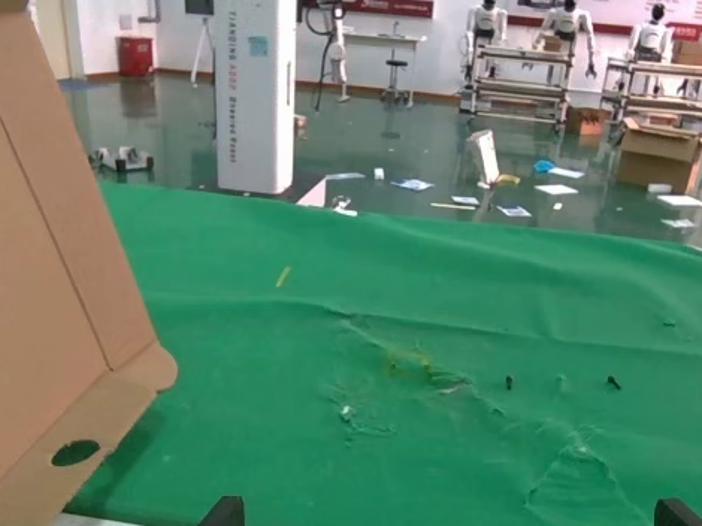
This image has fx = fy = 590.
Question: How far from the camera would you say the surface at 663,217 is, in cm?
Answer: 357.5cm

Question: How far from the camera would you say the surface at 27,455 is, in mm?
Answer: 353mm

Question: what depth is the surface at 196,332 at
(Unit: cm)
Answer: 51.8cm

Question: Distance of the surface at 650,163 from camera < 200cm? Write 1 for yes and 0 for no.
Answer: 0

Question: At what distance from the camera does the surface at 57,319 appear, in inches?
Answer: 15.2in

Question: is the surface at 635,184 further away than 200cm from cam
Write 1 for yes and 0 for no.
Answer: 1

